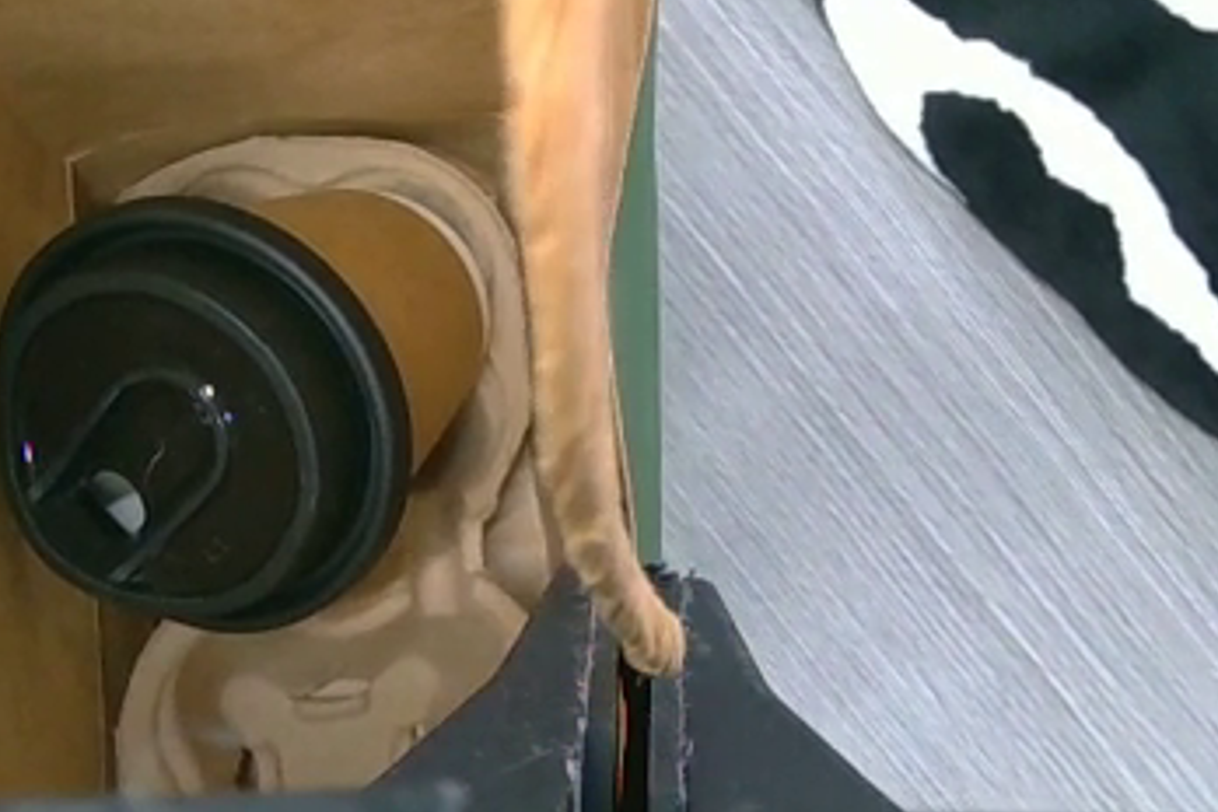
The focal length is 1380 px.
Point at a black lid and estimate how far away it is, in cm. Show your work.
Position in the image: (201, 404)
Edges: (204, 204), (204, 624)
Size in the image = 624 − 204 = 420 px
Actual size ≈ 7.6 cm
Depth = focal length × actual size / size in the image = 1380 × 7.6 / 420 = 25.0 cm
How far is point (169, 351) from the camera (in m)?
0.236
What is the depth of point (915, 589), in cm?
41.0
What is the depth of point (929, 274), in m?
0.425
